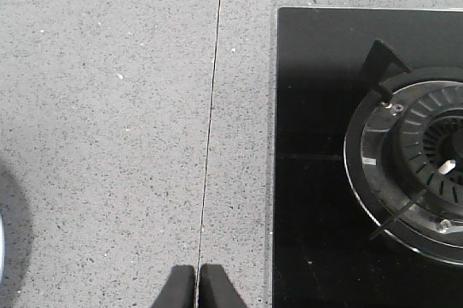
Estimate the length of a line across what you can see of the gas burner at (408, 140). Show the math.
Physical size ≈ 14.2 cm
Opposite edges: (408, 65), (408, 246)
Size in pixels = 246 − 65 = 181 px
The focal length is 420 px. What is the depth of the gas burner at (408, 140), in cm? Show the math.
Distance from the camera = focal length × physical size ÷ size in pixels = 420 × 14.2 ÷ 181 = 33.0 cm
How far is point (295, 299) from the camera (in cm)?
32.4
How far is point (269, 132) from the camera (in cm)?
38.9
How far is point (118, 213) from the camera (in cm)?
36.6
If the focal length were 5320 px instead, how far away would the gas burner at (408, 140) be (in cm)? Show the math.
Distance from the camera = focal length × physical size ÷ size in pixels = 5320 × 14.2 ÷ 181 = 417.4 cm
